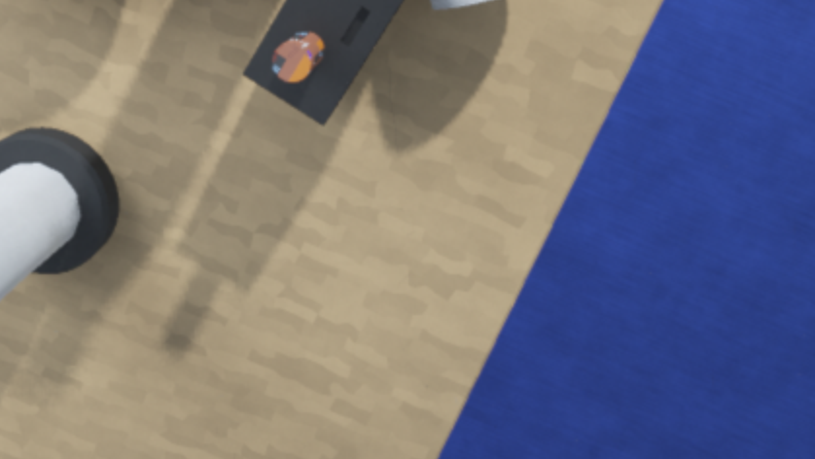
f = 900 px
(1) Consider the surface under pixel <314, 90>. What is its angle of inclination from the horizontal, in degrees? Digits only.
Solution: 0
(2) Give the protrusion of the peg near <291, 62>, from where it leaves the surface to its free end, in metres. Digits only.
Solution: 0.039
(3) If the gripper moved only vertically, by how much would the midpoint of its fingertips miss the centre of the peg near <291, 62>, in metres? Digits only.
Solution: 0.065
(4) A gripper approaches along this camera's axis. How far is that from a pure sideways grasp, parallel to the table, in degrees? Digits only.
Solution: 70
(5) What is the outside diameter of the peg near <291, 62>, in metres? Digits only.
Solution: 0.018
